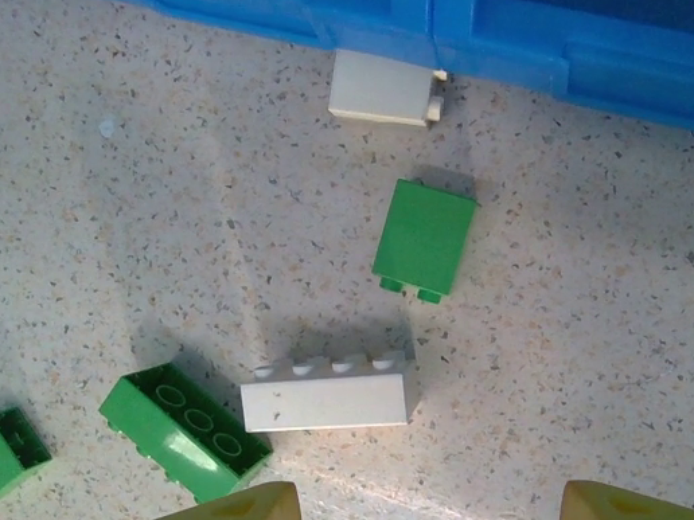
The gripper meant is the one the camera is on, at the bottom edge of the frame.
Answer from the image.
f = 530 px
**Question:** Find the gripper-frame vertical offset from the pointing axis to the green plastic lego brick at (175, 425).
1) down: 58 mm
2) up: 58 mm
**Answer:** 1

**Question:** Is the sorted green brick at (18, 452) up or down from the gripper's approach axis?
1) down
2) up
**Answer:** 1

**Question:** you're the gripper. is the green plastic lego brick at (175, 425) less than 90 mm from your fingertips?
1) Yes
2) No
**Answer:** 2

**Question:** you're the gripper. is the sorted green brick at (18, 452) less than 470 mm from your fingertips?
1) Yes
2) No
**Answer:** 1

